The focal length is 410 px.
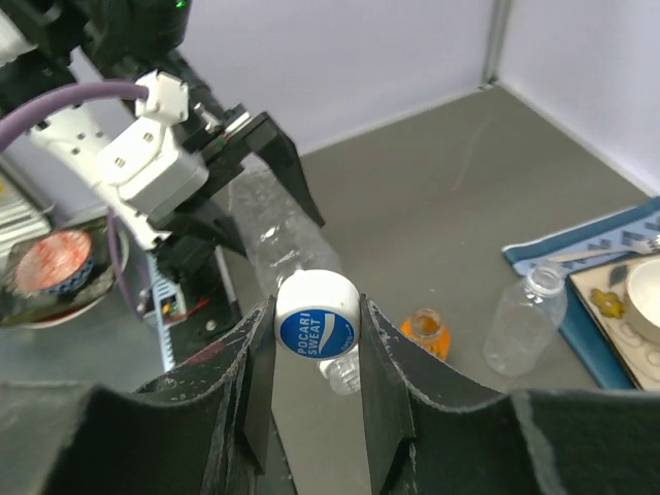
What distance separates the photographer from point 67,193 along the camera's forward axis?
2.605 feet

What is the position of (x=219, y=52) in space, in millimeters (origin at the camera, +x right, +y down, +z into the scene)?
(-198, -355, 716)

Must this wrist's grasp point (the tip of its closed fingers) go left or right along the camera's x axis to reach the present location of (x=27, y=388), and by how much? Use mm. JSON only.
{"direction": "left", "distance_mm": 22}

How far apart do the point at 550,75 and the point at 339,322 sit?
0.91m

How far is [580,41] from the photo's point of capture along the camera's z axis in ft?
2.40

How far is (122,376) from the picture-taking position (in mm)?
594

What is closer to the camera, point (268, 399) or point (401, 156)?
point (268, 399)

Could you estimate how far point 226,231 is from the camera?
12.35 inches

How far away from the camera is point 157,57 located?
0.25 meters

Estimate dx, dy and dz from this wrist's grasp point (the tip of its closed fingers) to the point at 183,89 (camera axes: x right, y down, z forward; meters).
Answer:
(-0.067, -0.098, 0.043)

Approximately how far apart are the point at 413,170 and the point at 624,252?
14.71 inches

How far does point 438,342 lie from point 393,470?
416mm

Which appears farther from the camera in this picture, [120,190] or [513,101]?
[513,101]

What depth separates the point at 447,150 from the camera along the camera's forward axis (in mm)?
810

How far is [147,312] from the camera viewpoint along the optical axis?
661 mm

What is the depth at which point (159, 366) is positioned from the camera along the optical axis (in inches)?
23.53

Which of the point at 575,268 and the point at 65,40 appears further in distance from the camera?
the point at 575,268

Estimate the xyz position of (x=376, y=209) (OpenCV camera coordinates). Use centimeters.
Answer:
(8.6, -7.5, 73.7)

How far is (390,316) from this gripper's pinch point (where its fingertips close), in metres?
0.47

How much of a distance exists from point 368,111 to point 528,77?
355 millimetres

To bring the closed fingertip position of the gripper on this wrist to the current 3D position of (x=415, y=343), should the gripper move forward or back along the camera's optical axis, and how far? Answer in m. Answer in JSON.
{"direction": "back", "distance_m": 0.048}

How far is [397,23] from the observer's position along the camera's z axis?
2.633ft

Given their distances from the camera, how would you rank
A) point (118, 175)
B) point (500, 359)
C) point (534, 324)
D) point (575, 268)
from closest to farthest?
point (118, 175) < point (534, 324) < point (500, 359) < point (575, 268)

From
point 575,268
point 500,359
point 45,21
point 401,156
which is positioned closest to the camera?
point 45,21

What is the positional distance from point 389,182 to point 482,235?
0.671 ft

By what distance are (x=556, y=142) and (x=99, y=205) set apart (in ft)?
3.05

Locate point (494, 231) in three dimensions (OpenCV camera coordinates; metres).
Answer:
(0.275, -0.033, 0.674)
